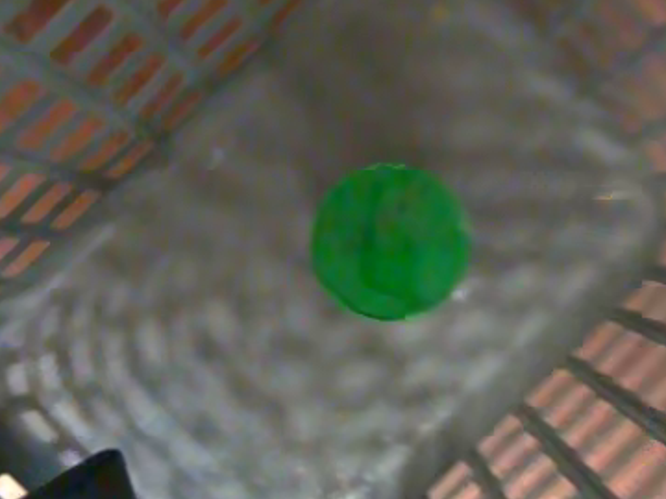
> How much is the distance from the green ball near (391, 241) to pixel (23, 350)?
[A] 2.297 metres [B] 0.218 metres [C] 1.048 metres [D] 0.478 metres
B
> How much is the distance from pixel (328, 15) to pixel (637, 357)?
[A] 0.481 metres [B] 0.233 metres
B
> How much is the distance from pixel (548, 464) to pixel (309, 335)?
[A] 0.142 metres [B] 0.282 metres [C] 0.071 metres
A
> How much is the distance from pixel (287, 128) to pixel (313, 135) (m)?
0.014 metres
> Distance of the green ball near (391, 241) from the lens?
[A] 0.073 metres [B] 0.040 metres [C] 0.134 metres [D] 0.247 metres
D
